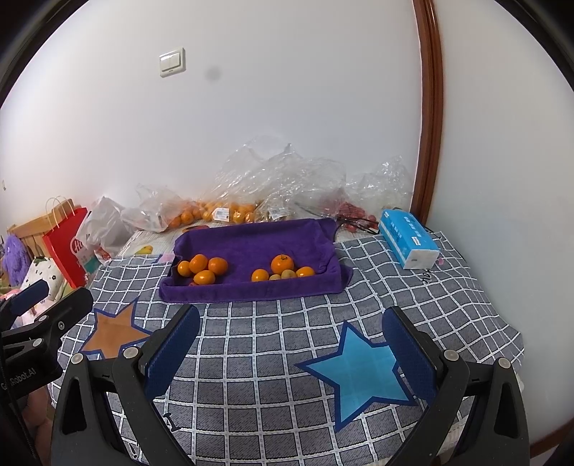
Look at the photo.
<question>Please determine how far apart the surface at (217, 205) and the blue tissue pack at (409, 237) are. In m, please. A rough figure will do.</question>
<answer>~0.52 meters</answer>
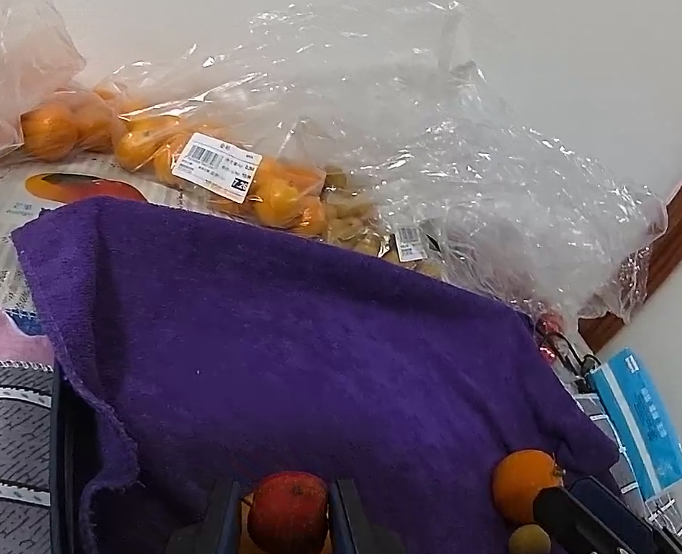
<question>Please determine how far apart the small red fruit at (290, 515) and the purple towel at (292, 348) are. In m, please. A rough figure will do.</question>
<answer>~0.12 meters</answer>
